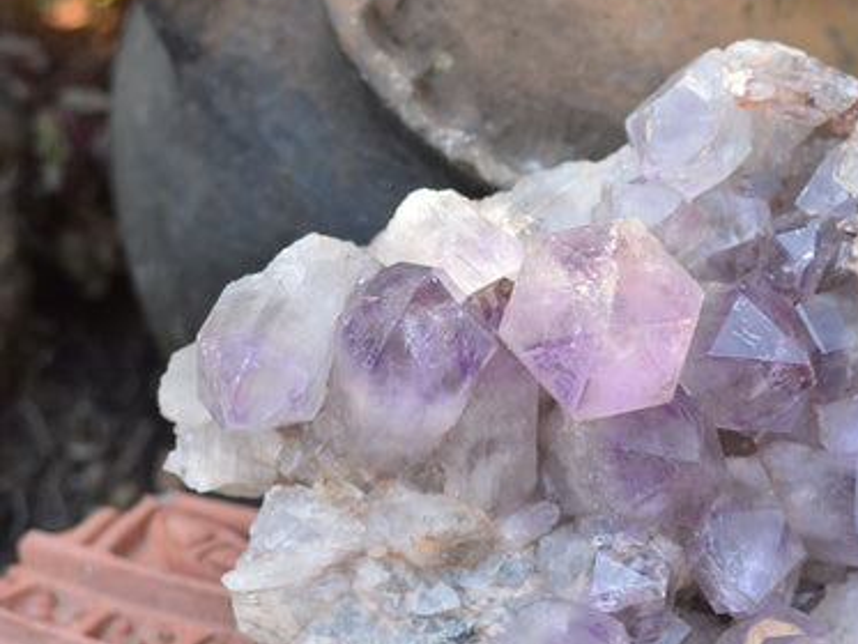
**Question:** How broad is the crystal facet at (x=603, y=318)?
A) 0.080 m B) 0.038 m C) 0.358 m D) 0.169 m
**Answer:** B

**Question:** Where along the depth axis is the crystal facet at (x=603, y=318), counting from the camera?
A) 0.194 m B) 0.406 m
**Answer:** B

